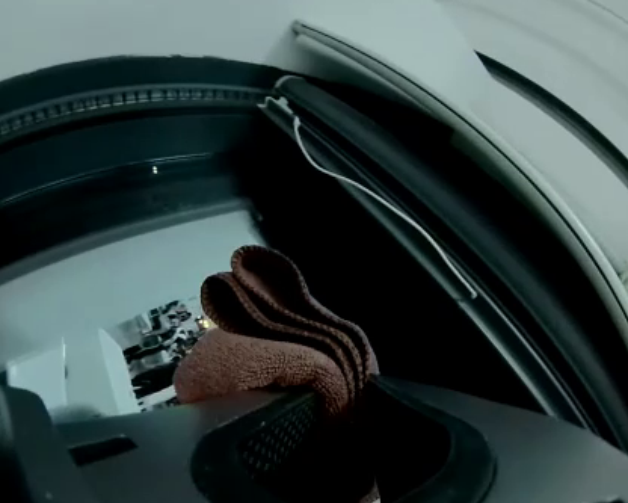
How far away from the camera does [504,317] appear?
117mm

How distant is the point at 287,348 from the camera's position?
3.54 inches

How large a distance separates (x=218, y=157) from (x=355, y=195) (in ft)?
0.775

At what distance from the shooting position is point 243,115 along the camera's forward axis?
0.289 m

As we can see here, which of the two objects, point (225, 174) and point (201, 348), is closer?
point (201, 348)

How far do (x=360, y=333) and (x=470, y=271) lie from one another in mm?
104

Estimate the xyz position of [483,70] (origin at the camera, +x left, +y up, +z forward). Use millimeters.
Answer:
(-525, 615, 513)

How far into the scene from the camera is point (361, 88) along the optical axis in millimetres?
388

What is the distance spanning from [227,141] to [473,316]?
0.353 m

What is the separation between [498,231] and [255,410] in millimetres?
191

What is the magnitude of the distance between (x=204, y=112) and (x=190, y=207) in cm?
15.3

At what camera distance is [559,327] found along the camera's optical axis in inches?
3.97

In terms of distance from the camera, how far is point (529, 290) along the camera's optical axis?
0.387ft

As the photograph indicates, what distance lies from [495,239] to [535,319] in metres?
0.067

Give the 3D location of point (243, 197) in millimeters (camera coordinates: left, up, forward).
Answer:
(125, 96, 401)

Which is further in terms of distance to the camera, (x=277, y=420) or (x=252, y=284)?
(x=252, y=284)

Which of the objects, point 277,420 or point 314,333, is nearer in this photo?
point 277,420

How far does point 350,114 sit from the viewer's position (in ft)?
0.772

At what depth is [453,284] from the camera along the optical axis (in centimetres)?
13.6

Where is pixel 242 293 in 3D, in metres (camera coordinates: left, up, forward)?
(0.036, -0.020, 0.110)

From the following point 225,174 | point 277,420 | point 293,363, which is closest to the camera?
point 277,420

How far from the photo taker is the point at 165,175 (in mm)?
290

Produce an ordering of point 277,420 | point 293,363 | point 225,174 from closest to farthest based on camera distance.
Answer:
point 277,420 → point 293,363 → point 225,174
